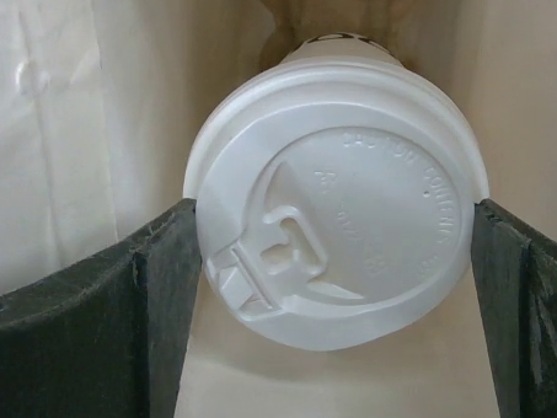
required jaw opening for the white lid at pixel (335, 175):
8.3 centimetres
